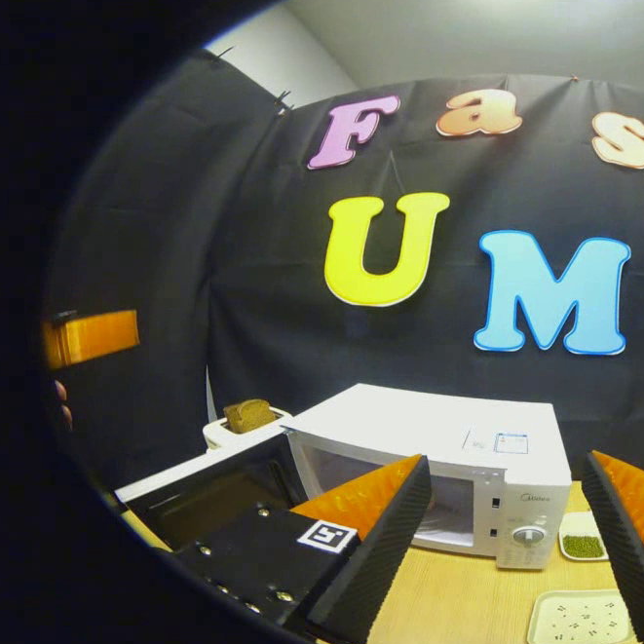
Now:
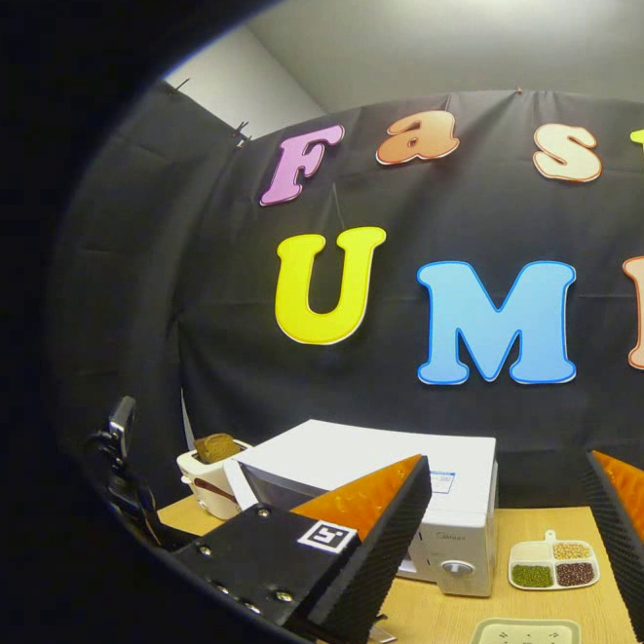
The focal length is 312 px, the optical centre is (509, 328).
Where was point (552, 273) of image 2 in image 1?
[609, 250]
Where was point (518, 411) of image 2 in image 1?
[569, 381]
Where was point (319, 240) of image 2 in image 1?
[376, 202]
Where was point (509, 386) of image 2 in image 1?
[562, 355]
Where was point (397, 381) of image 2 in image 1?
[452, 345]
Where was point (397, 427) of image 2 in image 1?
[453, 392]
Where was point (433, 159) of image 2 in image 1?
[496, 134]
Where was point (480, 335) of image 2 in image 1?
[538, 304]
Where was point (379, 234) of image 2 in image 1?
[442, 200]
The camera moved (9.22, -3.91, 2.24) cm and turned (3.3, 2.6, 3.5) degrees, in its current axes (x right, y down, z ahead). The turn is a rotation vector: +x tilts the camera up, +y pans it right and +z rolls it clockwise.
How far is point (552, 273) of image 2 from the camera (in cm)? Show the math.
Same point in image 1: (609, 250)
Lens distortion: too large to triangulate
Depth ≈ 66.3 cm
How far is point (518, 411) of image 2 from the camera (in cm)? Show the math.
Same point in image 1: (569, 381)
Lens distortion: too large to triangulate
Depth ≈ 64.0 cm
